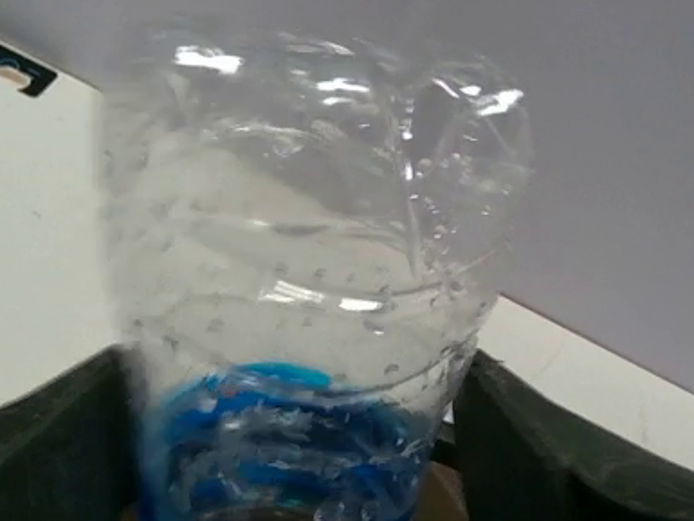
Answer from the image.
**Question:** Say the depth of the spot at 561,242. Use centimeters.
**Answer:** 52.9 cm, roughly.

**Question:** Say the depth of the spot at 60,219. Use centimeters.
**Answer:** 47.0 cm, roughly.

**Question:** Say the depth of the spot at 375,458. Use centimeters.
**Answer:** 12.0 cm, roughly.

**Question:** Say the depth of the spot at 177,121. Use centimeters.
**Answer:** 54.1 cm, roughly.

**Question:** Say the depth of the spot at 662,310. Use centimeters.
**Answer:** 54.8 cm, roughly.

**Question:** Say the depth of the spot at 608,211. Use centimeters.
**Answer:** 49.9 cm, roughly.

